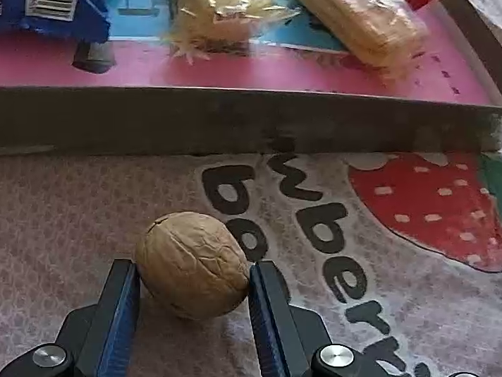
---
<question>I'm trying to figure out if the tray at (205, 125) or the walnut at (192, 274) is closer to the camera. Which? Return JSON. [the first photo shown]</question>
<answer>{"answer": "walnut"}</answer>
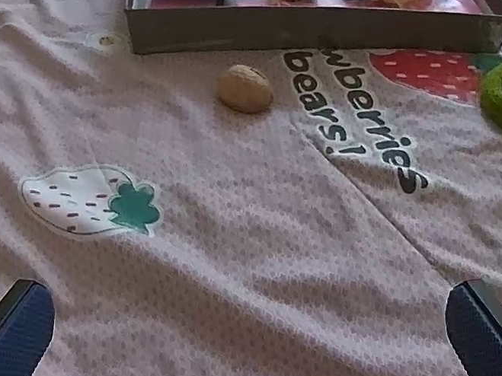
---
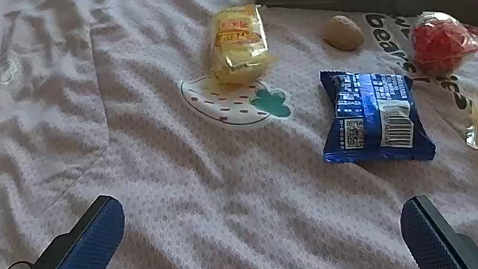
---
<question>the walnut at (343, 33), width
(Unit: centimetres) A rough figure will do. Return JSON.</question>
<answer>{"answer_cm": 4}</answer>
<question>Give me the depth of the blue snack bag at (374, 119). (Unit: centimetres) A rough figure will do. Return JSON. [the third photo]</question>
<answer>{"answer_cm": 20}</answer>
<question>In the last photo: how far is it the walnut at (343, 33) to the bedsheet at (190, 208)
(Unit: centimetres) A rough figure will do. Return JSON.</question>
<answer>{"answer_cm": 19}</answer>
